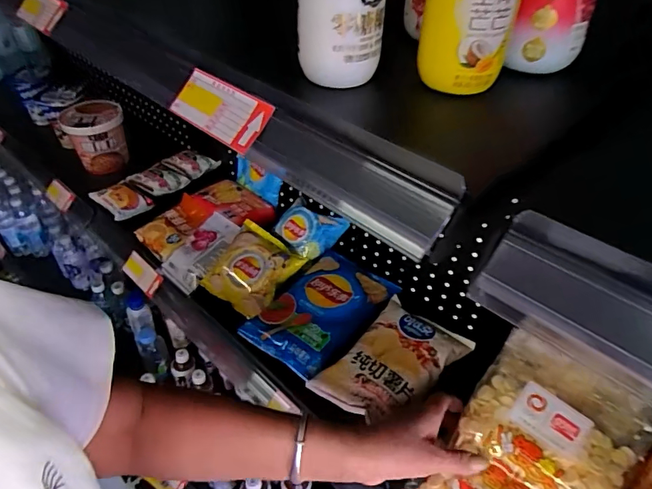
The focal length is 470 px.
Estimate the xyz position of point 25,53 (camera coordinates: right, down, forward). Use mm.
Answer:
(-813, -516, 1257)

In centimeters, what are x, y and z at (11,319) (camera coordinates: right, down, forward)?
(-21.1, 5.0, 31.1)

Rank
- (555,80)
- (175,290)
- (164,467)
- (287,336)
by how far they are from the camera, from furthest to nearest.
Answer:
(175,290) > (287,336) > (164,467) > (555,80)

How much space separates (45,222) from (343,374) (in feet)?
4.418

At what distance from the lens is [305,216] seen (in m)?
0.730

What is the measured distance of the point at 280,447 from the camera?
42.4 centimetres

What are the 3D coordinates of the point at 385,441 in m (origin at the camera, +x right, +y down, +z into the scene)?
(0.054, 0.181, 0.427)

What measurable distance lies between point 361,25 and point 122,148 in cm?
77.0

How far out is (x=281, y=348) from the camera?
606 millimetres

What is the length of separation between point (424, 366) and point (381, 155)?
1.181ft

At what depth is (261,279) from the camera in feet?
2.181

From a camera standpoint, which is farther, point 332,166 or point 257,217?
point 257,217

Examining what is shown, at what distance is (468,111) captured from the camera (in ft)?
1.121

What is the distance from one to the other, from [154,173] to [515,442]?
73.4cm

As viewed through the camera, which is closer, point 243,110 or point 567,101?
point 243,110

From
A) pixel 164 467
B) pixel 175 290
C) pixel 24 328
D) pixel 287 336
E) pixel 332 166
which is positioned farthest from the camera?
pixel 175 290

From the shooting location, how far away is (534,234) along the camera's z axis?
0.217 meters

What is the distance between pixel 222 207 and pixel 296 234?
5.80 inches

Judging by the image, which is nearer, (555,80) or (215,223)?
(555,80)

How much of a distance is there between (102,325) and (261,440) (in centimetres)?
17.4

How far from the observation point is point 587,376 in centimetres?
49.6

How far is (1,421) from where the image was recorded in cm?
24.3

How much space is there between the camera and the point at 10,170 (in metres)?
1.517
